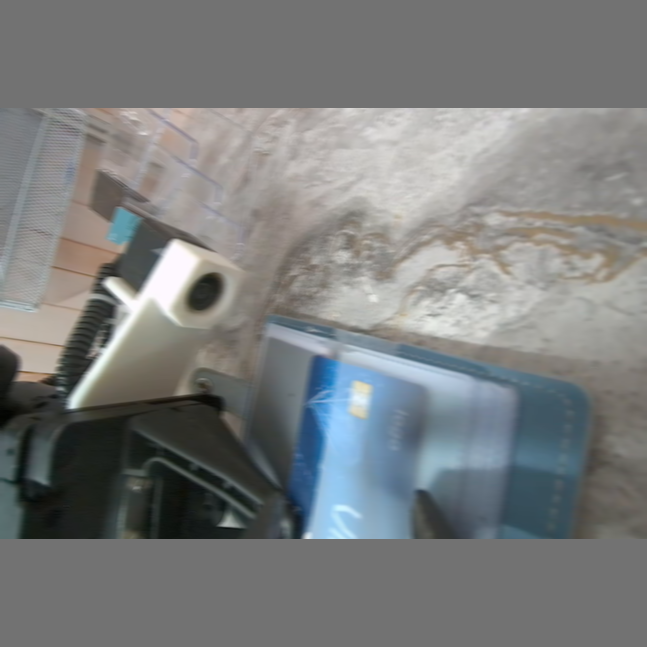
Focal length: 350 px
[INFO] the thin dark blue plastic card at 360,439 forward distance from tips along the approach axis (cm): 2.5
